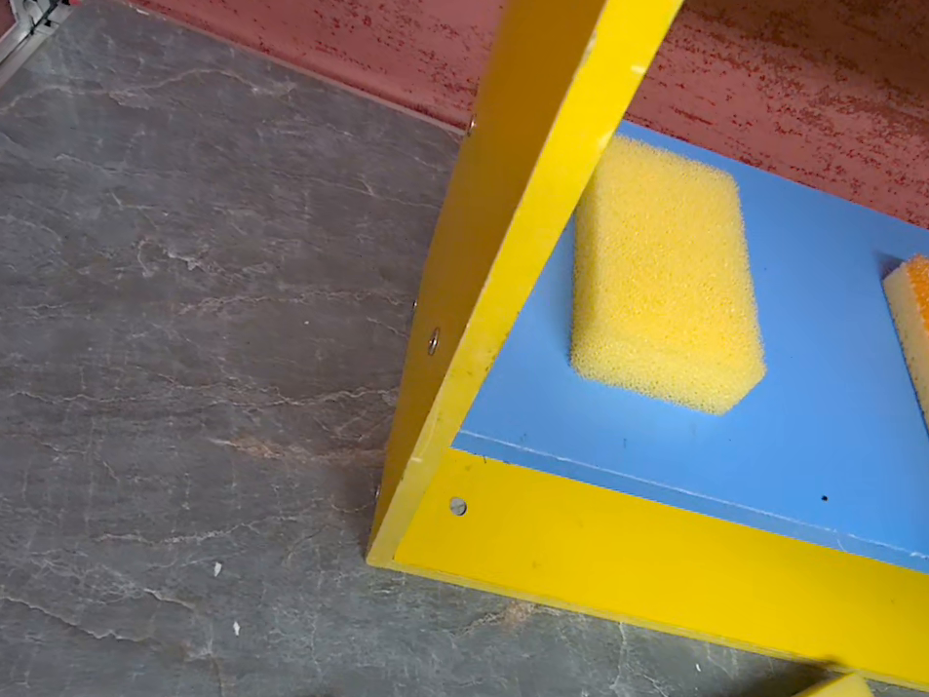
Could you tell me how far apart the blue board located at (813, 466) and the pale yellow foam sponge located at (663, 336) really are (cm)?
8.7 cm

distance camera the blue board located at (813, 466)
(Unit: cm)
26.9 cm

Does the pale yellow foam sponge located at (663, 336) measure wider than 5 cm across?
yes

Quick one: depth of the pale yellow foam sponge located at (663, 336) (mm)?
245 mm

